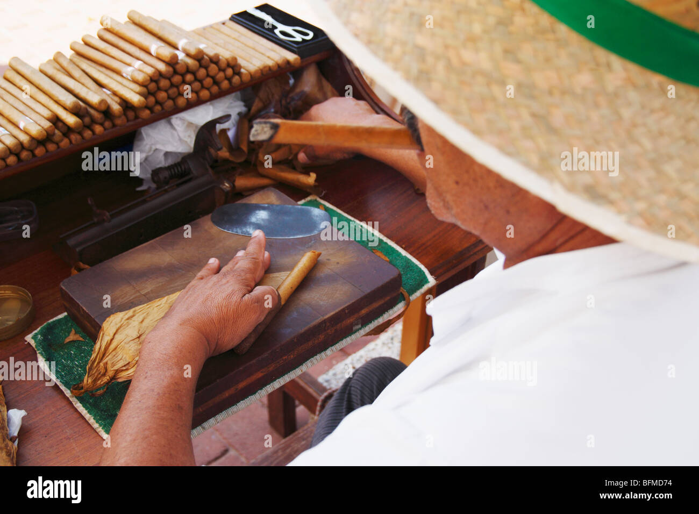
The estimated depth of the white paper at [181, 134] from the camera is 137 centimetres.
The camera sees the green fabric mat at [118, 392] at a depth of 110 centimetres.
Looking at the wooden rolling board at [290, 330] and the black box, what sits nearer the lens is the wooden rolling board.
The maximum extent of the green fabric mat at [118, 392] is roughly 48 centimetres.
